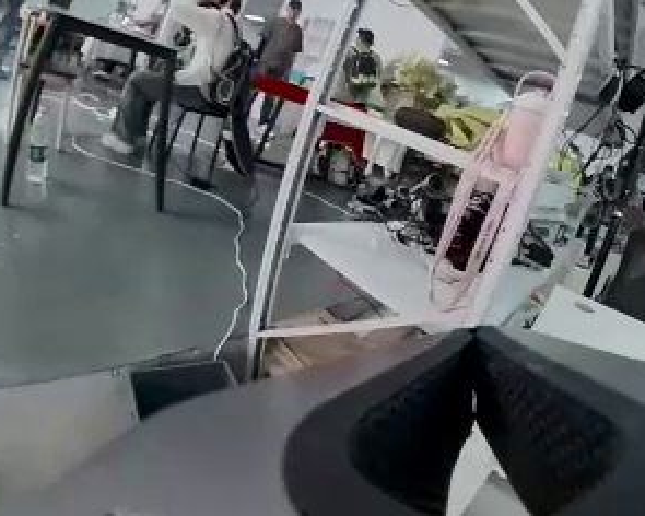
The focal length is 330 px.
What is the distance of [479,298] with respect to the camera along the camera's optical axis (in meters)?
0.55

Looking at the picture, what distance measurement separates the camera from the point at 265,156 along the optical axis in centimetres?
307.4

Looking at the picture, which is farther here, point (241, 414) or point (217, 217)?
point (217, 217)

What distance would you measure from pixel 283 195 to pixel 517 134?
2.022 feet

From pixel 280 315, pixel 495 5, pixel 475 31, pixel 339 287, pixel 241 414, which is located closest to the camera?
pixel 241 414

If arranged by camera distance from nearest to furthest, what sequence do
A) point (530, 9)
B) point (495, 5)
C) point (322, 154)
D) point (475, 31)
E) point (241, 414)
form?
point (241, 414) → point (530, 9) → point (495, 5) → point (475, 31) → point (322, 154)

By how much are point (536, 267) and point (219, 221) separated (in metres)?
1.52

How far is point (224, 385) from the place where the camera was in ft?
3.34

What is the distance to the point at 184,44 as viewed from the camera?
1.97 m

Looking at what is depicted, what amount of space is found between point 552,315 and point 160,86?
5.607 ft

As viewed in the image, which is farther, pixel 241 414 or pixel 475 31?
pixel 475 31

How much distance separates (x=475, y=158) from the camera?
0.52 metres

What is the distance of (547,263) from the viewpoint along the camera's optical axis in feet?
3.75

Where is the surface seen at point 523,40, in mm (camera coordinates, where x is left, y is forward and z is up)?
(-583, 742, 672)

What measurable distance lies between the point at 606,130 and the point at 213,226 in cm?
196.5

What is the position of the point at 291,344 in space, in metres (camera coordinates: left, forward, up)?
(0.097, 1.088, -0.261)

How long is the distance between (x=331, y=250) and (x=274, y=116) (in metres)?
2.26

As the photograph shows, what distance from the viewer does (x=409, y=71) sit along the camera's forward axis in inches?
34.45

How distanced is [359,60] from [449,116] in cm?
333.7

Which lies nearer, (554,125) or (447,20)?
(554,125)

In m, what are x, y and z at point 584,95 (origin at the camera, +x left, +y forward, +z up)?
(-1.031, 0.935, 0.639)

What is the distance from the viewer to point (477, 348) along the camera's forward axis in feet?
0.33

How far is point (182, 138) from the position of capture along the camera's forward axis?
289.4 cm
